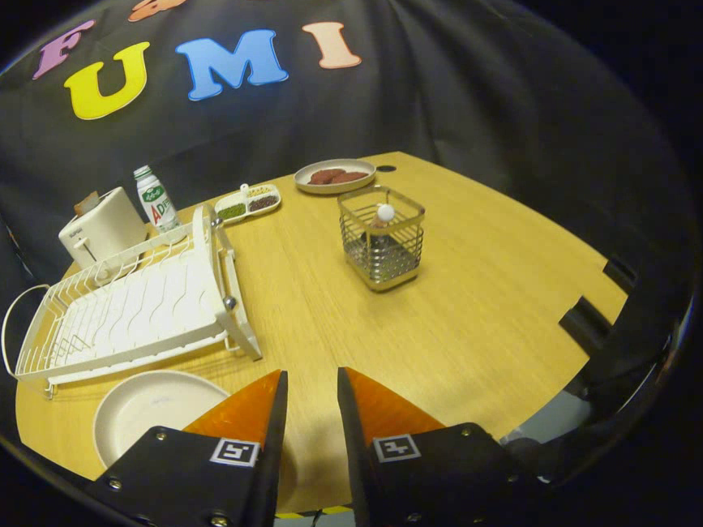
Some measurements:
In this image, is the plate seen at (147, 409) over 12 cm away from the camera? yes
In this image, is the spot at (116, 342) over 10 cm away from the camera? yes
In this image, is the spot at (147, 291) over 48 cm away from the camera? no
In this image, is the spot at (335, 404) over 51 cm away from the camera? no
In this image, is the spot at (338, 224) over 20 cm away from the camera? yes
In this image, is the spot at (280, 73) over 30 cm away from the camera? yes
If you measured from the camera, would the spot at (130, 207) or the spot at (392, 136) be closer? Answer in a sentence. Weighing the spot at (130, 207) against the spot at (392, 136) for camera distance, the nearer is the spot at (130, 207).
Q: distance between the spot at (338, 224) and the plate seen at (147, 409) (centimeters)? Roughly is fine. Reply in plain English. Straight-line distance, the spot at (338, 224) to the plate seen at (147, 409): 45 cm.
